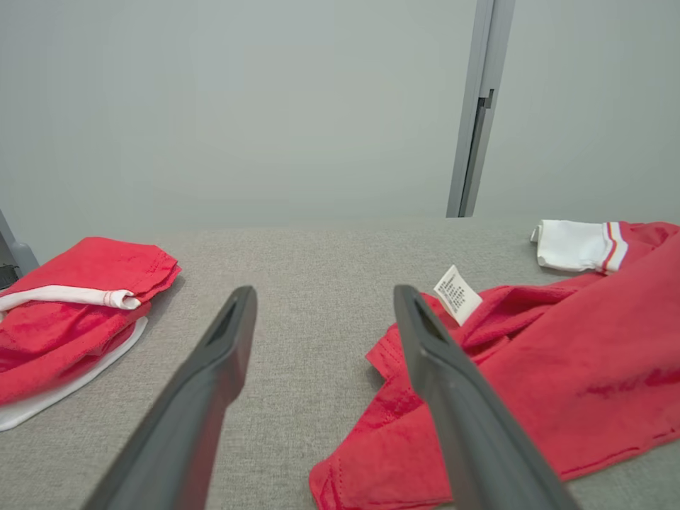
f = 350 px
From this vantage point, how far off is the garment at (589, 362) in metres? Looks like 0.201 m.
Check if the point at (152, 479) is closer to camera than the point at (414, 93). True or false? True
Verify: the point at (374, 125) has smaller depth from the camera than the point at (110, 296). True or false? False
